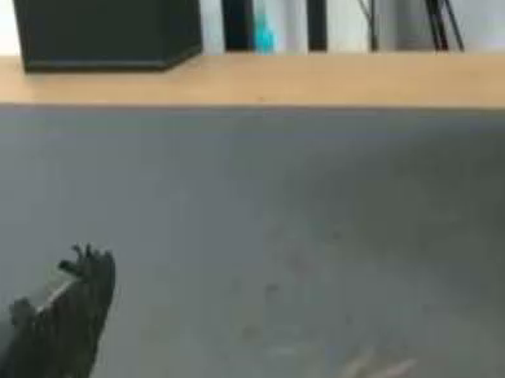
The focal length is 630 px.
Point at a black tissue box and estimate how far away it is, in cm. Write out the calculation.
Location: (89, 18)
Edge pixels: (17, 23), (198, 11)
Size in the image = √((198 − 17)² + (23 − 11)²) = 181 px
Real size ≈ 22.6 cm
Depth = focal length × real size ÷ size in the image = 630 × 22.6 ÷ 181 = 78.7 cm
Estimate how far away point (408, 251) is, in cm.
34.8
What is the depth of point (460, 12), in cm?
287.1
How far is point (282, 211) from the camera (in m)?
0.402
